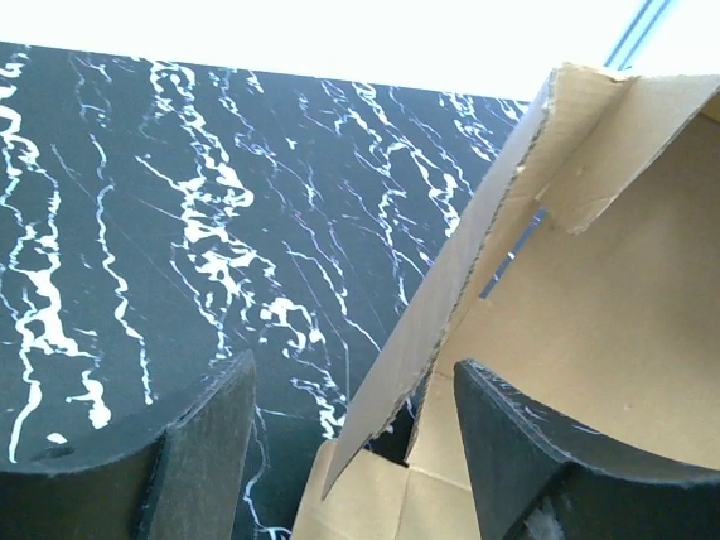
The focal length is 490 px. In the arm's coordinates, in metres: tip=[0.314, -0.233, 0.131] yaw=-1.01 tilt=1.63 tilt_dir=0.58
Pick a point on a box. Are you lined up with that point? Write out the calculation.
Box: pixel (623, 318)
Where the gripper would land, going straight down: (280, 516)
Error right in the image ≈ 0.144 m
Error up in the image ≈ 0.077 m
Image right, in the arm's axes = (cos(yaw), sin(yaw)) = (cos(-1.01), sin(-1.01)) = (0.532, -0.847)
Image up, in the arm's axes = (-sin(yaw), cos(yaw)) = (0.847, 0.532)
Move = error right × image right + error up × image up = 0.144 × (0.532, -0.847) + 0.077 × (0.847, 0.532) = (0.142, -0.081) m
New position = tip + move = (0.314, -0.233) + (0.142, -0.081) = (0.456, -0.314) m
Distance to move = √(0.142² + (-0.081)²) = 0.163 m
Lined up (within 0.02 m)? 0.163 ≥ 0.02, so no
